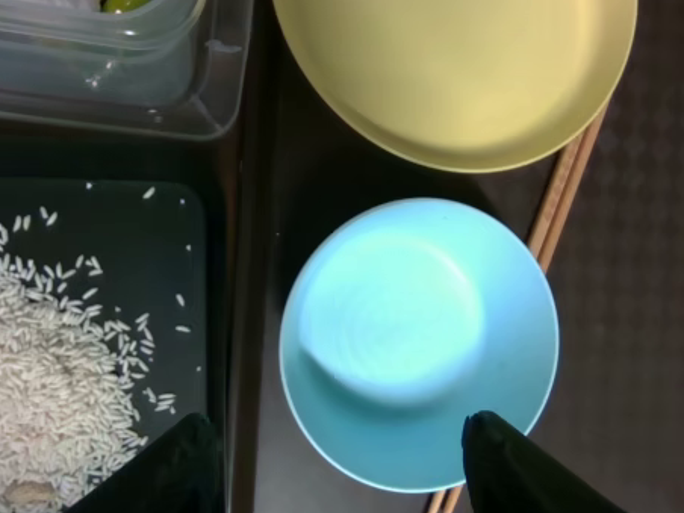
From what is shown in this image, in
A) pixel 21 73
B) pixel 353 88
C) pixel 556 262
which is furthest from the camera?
pixel 556 262

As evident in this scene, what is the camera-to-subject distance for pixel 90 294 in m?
0.215

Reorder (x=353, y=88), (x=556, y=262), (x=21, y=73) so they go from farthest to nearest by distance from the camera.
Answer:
(x=556, y=262), (x=353, y=88), (x=21, y=73)

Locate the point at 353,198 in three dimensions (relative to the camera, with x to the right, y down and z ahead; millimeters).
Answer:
(5, -28, 241)

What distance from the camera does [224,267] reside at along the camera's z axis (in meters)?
0.227

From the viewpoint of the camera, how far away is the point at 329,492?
0.238m

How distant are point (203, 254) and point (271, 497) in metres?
0.120

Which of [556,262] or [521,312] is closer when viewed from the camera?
[521,312]

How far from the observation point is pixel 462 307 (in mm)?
249

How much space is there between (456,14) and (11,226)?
0.232 m

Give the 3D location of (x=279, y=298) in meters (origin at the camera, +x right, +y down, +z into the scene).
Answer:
(-0.030, 0.020, 0.233)

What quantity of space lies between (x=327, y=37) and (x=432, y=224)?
0.336 feet

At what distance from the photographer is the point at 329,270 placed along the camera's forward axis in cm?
23.4

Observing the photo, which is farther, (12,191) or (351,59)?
(351,59)

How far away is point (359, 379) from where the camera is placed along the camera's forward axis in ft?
0.785

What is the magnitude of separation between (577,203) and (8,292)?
0.919 ft

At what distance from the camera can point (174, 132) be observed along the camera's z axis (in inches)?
8.73

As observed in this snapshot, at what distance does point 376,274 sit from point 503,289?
60 mm

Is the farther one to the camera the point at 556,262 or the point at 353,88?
the point at 556,262

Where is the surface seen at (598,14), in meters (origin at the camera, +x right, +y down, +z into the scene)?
(0.133, -0.125, 0.256)

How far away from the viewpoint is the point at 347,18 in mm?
237

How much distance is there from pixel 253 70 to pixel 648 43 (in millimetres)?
220

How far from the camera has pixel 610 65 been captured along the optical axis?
24.9cm
